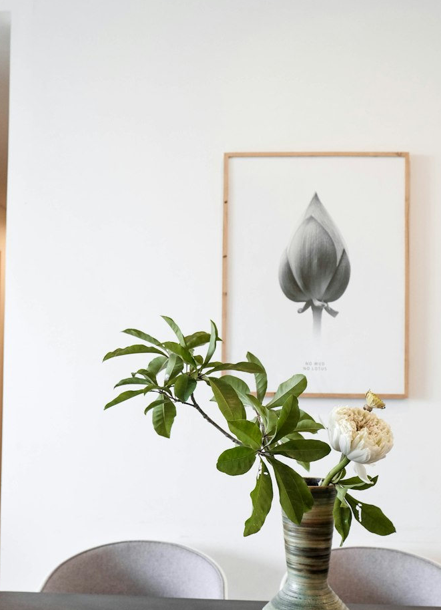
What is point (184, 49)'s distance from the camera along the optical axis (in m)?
2.46

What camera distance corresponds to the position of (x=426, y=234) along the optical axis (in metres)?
2.40

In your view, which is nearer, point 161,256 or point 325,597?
point 325,597

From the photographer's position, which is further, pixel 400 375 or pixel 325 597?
pixel 400 375

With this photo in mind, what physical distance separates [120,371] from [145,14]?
46.8 inches

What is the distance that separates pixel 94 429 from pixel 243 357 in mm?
534

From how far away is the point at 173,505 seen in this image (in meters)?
2.35

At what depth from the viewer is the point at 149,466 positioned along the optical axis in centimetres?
236

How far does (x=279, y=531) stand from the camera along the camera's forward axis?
92.1 inches

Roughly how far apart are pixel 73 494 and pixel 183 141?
1.20 m

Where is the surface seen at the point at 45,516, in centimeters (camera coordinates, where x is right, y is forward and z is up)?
(-56, 235, -68)

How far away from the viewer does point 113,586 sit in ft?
6.52

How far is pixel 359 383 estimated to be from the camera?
234 centimetres

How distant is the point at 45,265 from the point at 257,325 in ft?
2.36

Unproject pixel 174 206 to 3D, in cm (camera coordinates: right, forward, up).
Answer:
(-15, 242, 32)

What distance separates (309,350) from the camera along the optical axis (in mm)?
2360

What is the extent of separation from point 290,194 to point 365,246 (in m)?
0.29

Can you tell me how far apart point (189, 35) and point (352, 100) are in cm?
58

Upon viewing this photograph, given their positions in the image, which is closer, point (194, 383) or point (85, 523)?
point (194, 383)

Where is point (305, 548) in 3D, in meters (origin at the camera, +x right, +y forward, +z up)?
(0.14, 1.26, -0.41)

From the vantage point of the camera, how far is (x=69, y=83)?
2.45 m
